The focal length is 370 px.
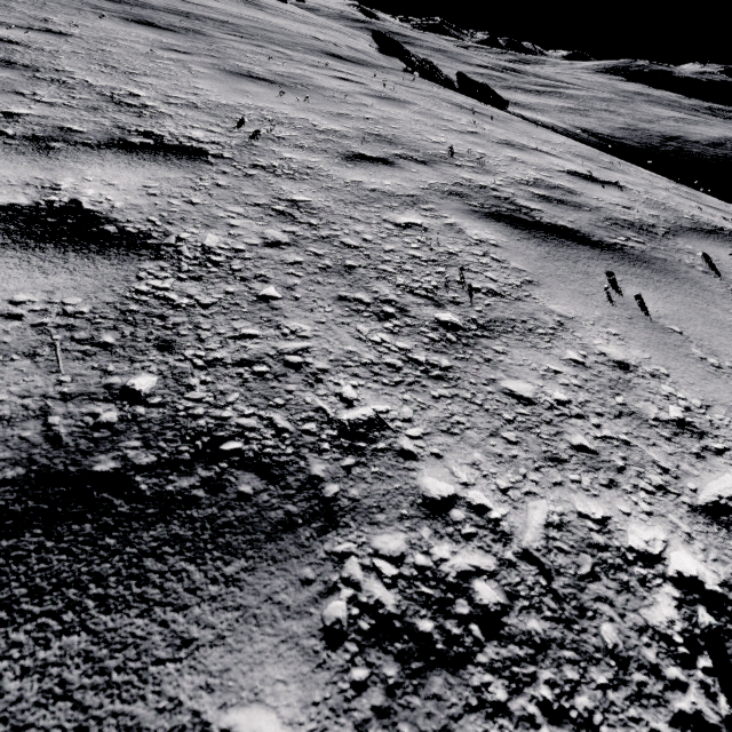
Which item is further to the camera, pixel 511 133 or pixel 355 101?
pixel 511 133

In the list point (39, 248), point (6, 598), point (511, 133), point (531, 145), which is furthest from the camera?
point (511, 133)

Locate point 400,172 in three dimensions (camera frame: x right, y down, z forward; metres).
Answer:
(0.24, -1.36, 2.56)

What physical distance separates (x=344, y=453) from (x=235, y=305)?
2.04ft

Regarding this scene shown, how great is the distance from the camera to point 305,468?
2.59 feet

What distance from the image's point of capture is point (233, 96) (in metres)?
3.38

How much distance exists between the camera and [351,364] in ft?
3.45

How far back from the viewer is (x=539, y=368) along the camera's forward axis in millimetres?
1189

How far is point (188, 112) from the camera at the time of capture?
8.93 ft

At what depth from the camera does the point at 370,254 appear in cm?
157

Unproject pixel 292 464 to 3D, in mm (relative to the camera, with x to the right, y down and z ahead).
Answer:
(-159, 213, 789)

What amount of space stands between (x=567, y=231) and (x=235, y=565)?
97.7 inches

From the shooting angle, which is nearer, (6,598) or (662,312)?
(6,598)

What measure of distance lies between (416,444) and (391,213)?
1.47 m

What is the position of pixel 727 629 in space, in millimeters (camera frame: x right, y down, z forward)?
(691, 503, 698)

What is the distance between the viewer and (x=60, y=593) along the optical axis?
1.85 feet

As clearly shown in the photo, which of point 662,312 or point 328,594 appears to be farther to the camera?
point 662,312

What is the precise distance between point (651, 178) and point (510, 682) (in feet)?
23.9

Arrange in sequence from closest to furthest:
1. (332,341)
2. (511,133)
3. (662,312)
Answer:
1. (332,341)
2. (662,312)
3. (511,133)

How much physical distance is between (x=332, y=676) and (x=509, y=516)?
1.50ft

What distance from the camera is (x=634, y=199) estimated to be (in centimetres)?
319

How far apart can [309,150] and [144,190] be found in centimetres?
131

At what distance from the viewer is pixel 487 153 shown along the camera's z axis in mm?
3506
